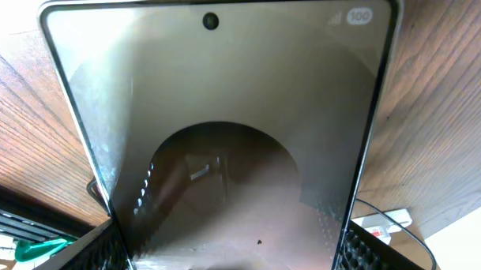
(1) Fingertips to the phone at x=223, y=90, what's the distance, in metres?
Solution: Approx. 0.054 metres.
